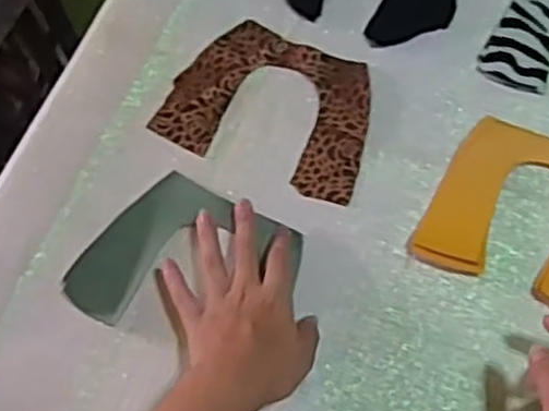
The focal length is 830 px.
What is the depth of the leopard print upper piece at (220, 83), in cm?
65.2
